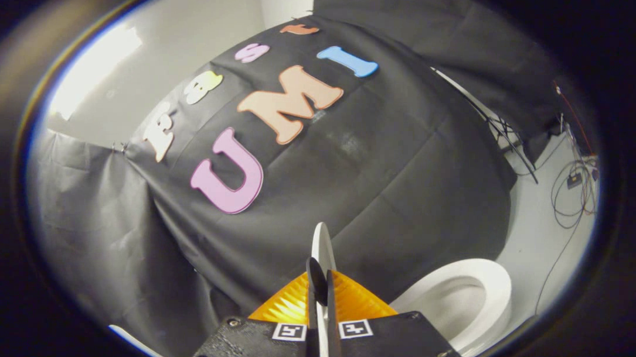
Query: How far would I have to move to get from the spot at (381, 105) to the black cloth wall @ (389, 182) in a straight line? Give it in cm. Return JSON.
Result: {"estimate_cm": 29.8}
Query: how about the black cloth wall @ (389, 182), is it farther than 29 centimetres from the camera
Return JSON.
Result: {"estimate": true}
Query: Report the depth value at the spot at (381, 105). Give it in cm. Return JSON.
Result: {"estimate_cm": 56.1}
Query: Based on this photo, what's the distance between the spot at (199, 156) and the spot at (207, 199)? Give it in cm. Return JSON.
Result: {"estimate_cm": 20.8}
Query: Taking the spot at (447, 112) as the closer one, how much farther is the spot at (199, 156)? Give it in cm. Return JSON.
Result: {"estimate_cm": 14.9}
